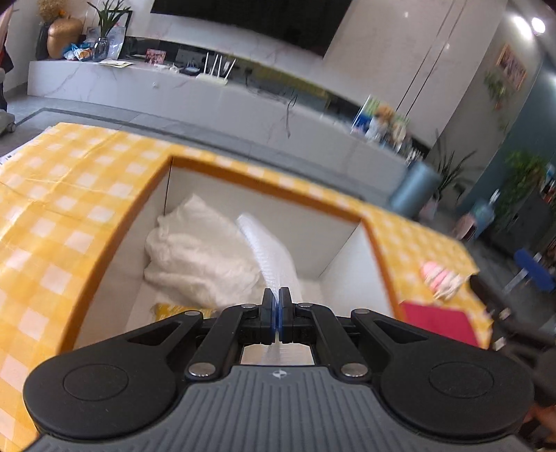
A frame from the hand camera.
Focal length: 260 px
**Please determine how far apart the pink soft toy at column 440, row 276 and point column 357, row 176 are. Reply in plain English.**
1.44 metres or so.

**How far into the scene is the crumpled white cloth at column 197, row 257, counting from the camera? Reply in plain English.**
0.23 metres or so.

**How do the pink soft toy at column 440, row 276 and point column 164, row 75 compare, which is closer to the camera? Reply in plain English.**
That would be the pink soft toy at column 440, row 276.

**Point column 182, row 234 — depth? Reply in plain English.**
Close to 0.23 metres.

